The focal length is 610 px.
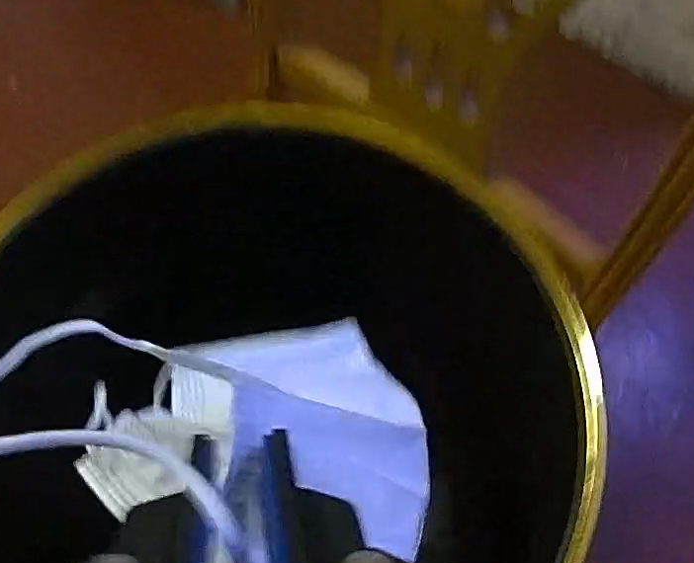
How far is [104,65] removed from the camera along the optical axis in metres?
1.20

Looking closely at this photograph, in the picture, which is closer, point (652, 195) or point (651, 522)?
point (652, 195)

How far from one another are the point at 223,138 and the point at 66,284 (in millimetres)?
93

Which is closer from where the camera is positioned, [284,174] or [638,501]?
[284,174]

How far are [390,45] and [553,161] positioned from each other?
2.268 feet

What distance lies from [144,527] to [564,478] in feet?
0.44

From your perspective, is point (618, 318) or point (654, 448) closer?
point (654, 448)

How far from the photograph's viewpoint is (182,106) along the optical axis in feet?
3.70

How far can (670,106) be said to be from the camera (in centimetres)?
109.9

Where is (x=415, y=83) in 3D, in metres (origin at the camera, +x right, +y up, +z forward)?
(0.055, 0.149, 0.441)

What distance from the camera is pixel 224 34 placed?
1219 millimetres

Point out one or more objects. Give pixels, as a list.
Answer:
- white face mask (320, 406)

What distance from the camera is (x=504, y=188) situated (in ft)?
1.51

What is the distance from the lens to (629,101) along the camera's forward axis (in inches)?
43.38

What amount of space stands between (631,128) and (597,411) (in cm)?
107.3

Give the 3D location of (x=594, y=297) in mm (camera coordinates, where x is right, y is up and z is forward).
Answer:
(183, -11, 418)

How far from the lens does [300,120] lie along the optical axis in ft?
0.75

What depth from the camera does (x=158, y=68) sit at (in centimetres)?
118.3
